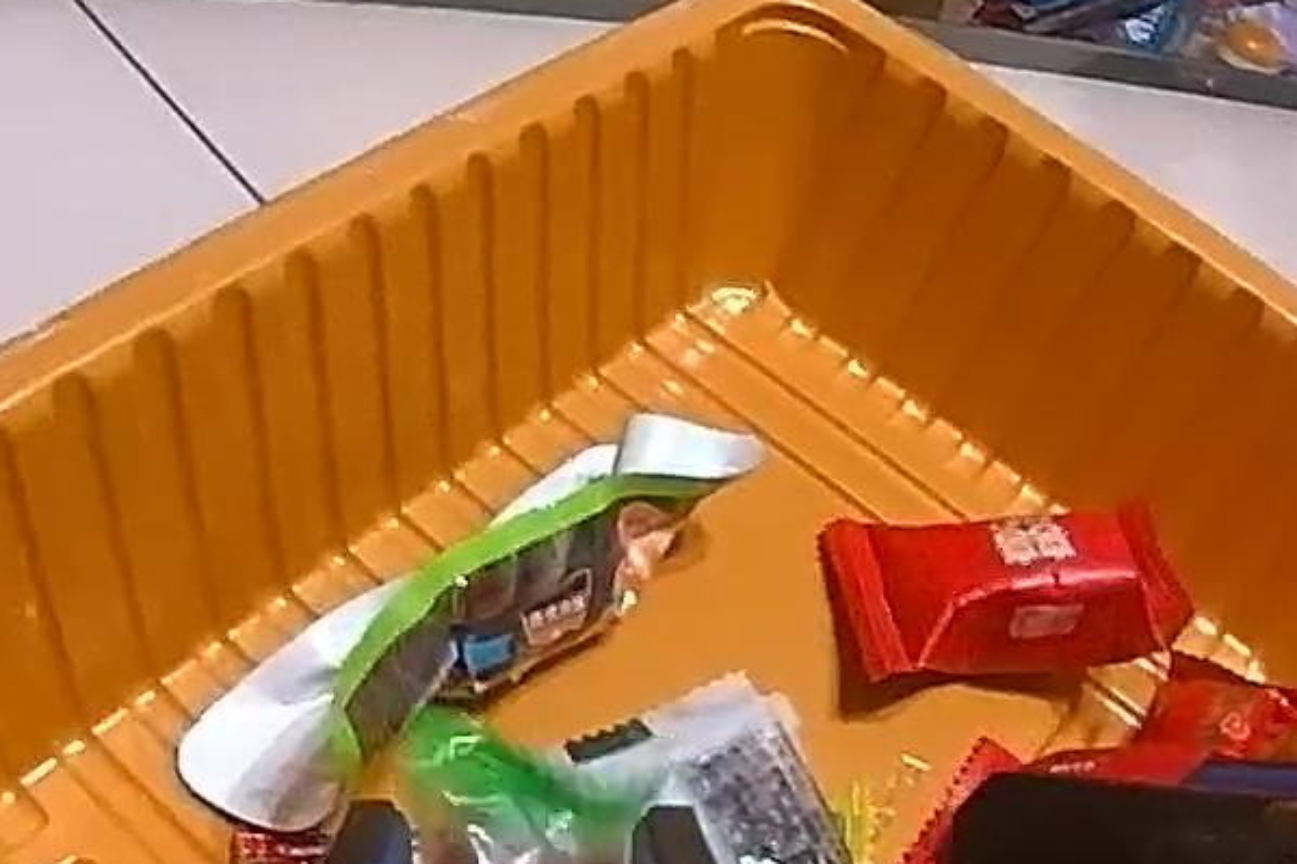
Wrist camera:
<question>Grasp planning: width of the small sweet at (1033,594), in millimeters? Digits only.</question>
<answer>30</answer>
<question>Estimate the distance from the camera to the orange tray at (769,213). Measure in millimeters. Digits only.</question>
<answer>365</answer>
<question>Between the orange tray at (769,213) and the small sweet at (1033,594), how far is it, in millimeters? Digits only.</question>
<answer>117</answer>
